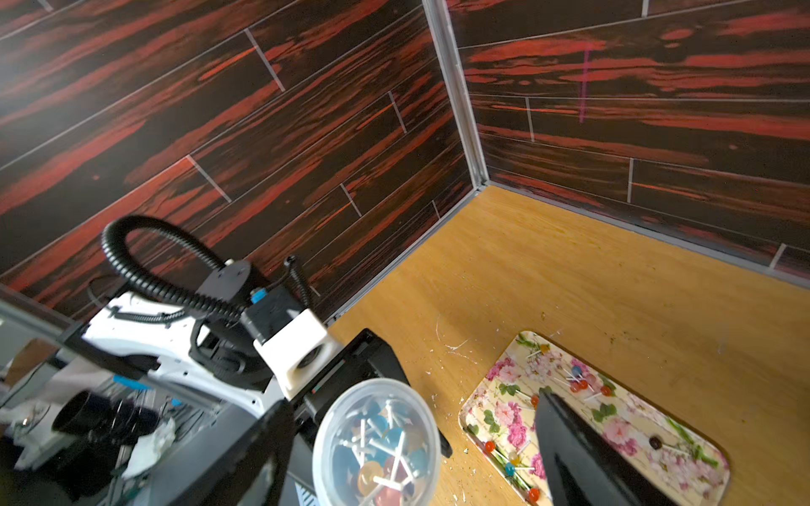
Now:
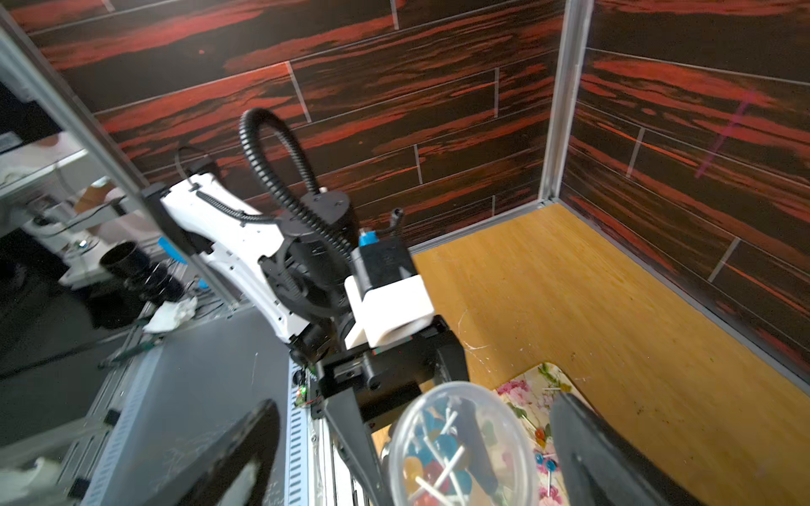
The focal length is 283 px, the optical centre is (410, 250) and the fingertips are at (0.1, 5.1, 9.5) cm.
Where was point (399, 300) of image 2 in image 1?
[294, 338]
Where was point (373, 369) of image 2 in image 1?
[315, 406]
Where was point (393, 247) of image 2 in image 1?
[278, 296]
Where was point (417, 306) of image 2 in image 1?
[310, 337]
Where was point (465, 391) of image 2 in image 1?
[375, 388]
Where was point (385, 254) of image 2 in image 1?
[271, 305]
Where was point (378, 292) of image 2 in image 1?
[272, 341]
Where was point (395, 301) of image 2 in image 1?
[291, 341]
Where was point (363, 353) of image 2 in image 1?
[304, 397]
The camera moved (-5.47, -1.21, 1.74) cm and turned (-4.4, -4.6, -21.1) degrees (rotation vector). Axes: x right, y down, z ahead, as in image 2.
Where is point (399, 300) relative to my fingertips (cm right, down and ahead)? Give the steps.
Same point in image 1: (294, 338)
Lens distortion: small
Corrected for the turn = (294, 338) rotated by (4.4, 4.6, 21.1) degrees = (302, 272)
Disparity in x = 302 - 399 = -97 px
Pixels from centre = 302 - 410 = -108 px
Depth = (focal length · move right - pixels from centre · move ahead) / disparity = (283 · (-5.47) - (-108) · 1.74) / (-97) = (-1548.01 - (-187.92)) / (-97) = -1360.09 / (-97) = 14.0 cm
Right of the camera ≈ -0.5 cm
Down from the camera ≈ 2.3 cm
From the fingertips = (right, down, depth) - fingertips = (-0.5, 2.3, 14.0) - (0.1, 5.1, 9.5) = (-0.6, -2.8, 4.5) cm
Between the fingers? no
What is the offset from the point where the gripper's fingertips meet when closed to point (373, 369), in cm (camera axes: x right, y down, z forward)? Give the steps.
Same point in image 1: (315, 406)
Lens distortion: small
Corrected for the turn = (315, 406) rotated by (4.4, 4.6, 21.1) degrees = (299, 338)
Disparity in x = 299 - 373 = -74 px
Pixels from centre = 299 - 410 = -111 px
Depth = (focal length · move right - pixels from centre · move ahead) / disparity = (283 · (-5.47) - (-111) · 1.74) / (-74) = (-1548.01 - (-193.14)) / (-74) = -1354.87 / (-74) = 18.3 cm
Right of the camera ≈ -2.4 cm
Down from the camera ≈ 7.2 cm
From the fingertips = (right, down, depth) - fingertips = (-2.4, 7.2, 18.3) - (0.1, 5.1, 9.5) = (-2.5, 2.1, 8.8) cm
Between the fingers? no
